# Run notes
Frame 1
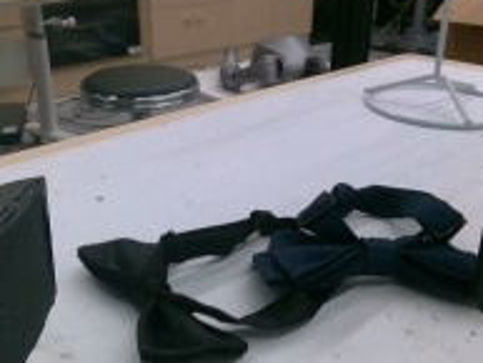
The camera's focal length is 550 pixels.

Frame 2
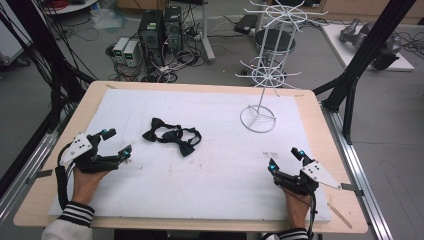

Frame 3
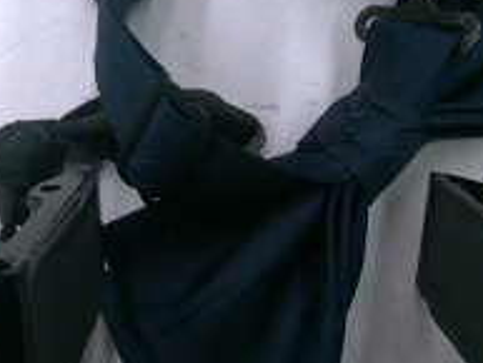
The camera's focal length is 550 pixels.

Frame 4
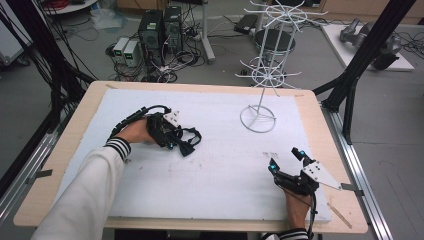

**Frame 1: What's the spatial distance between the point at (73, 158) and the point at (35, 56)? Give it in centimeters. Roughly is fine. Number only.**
170

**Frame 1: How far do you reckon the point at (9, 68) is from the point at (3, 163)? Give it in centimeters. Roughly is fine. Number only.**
171

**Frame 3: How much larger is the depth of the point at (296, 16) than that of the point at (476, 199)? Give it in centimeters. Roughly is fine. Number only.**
4

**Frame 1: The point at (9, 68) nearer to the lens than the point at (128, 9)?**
Yep

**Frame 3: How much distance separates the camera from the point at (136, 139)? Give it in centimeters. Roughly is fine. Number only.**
8

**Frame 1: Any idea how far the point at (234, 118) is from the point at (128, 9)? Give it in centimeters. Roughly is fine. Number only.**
265

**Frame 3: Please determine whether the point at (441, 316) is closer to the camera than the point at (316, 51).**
Yep

